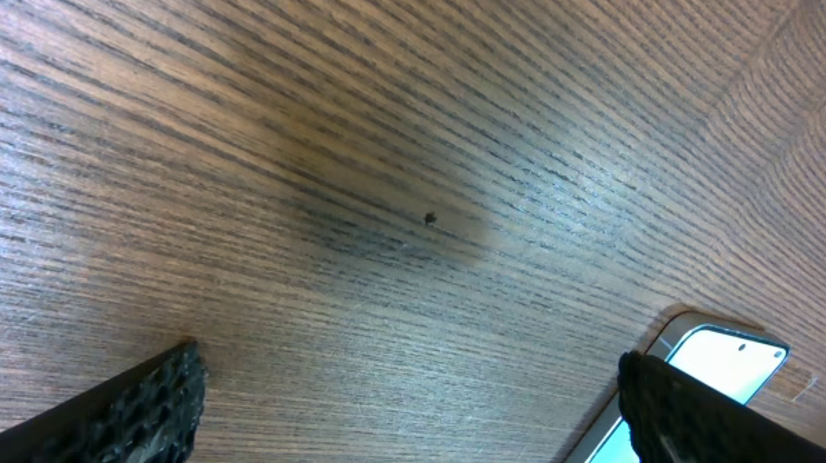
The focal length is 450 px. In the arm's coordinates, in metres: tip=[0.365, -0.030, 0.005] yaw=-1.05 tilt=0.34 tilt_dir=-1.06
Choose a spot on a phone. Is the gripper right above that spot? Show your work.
Phone: pixel (727, 353)
Going straight down, the gripper lands at: (392, 319)
Error right in the image ≈ 0.124 m
Error up in the image ≈ -0.043 m
Image right, in the arm's axes = (cos(yaw), sin(yaw)) = (cos(-1.05), sin(-1.05)) = (0.498, -0.867)
Image up, in the arm's axes = (-sin(yaw), cos(yaw)) = (0.867, 0.498)
Move = error right * image right + error up * image up = 0.124 * (0.498, -0.867) + (-0.043) * (0.867, 0.498) = (0.024, -0.129) m
New position = tip + move = (0.365, -0.030) + (0.024, -0.129) = (0.389, -0.159) m
Distance to move = sqrt(0.024^2 + (-0.129)^2) = 0.131 m
Lined up (within 0.02 m)? 0.131 >= 0.02, so no
